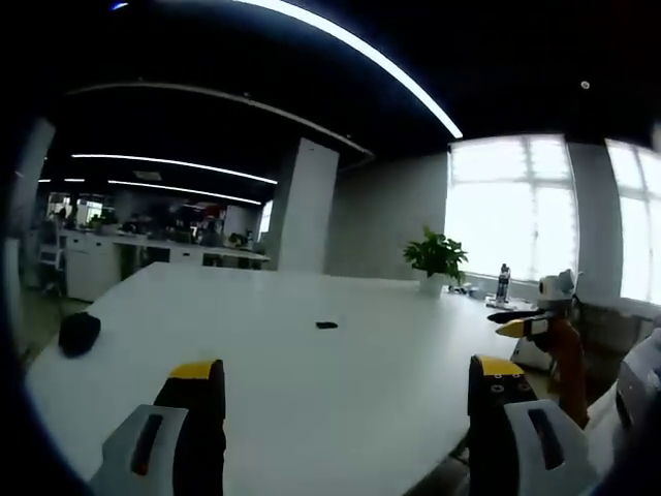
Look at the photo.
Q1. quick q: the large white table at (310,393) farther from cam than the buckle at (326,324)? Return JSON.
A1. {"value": false}

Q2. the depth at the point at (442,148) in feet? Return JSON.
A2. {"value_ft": 8.1}

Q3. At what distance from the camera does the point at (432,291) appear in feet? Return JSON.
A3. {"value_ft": 3.6}

